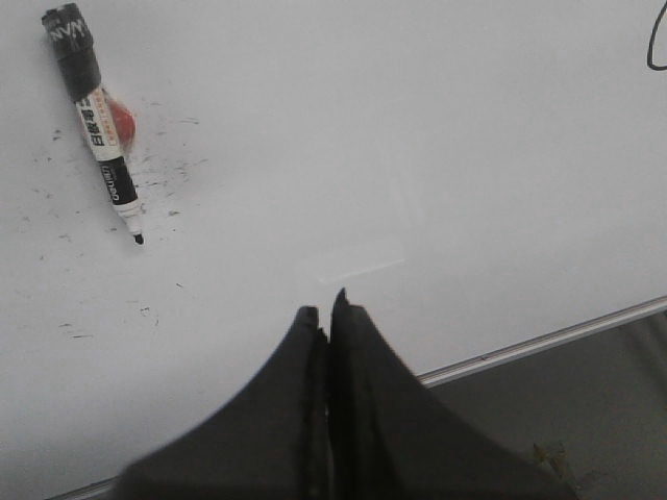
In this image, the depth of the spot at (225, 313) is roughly 37 centimetres.
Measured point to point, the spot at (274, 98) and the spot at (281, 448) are 27 centimetres apart.
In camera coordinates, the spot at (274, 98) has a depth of 31 centimetres.
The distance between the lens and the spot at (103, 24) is 27 centimetres.
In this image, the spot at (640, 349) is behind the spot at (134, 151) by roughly 80 centimetres.
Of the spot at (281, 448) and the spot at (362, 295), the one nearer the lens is the spot at (281, 448).
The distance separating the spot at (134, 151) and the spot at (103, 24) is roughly 7 centimetres.
